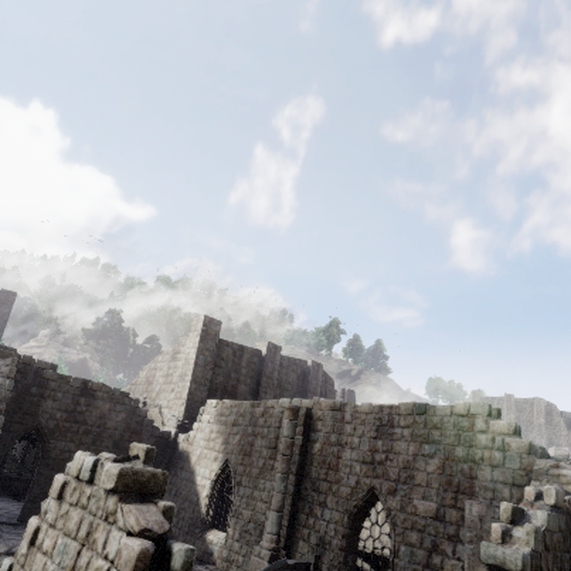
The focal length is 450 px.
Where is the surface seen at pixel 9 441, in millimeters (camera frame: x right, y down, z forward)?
(-11743, 6872, 19604)

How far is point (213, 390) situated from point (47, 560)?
1969 cm

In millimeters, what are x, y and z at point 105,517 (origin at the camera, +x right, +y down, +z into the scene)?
(-2531, 3359, 6356)

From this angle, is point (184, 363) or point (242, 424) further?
point (184, 363)

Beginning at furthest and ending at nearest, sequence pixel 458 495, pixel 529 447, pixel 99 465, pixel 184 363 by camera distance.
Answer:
pixel 184 363
pixel 458 495
pixel 529 447
pixel 99 465

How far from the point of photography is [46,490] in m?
20.3

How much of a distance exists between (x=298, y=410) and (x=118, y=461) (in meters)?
11.2

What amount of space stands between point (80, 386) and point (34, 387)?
1.91m

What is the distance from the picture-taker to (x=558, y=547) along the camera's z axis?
29.0 feet

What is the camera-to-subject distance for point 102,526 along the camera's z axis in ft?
20.8

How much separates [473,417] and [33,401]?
18.6 metres

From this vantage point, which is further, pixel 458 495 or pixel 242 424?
pixel 242 424

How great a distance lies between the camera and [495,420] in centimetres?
1227

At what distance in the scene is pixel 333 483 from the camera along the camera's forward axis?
50.5ft

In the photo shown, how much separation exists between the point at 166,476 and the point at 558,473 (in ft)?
30.3

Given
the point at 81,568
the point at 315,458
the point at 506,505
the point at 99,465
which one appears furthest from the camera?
the point at 315,458

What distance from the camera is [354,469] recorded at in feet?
49.1

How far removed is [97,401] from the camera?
22356 mm

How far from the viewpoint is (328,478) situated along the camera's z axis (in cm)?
1566

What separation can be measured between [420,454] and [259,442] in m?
7.86

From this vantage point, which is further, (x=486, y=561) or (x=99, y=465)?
(x=486, y=561)

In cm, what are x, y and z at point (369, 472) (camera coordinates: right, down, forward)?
(281, 633, 1449)

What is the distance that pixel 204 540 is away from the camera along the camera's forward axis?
19323mm
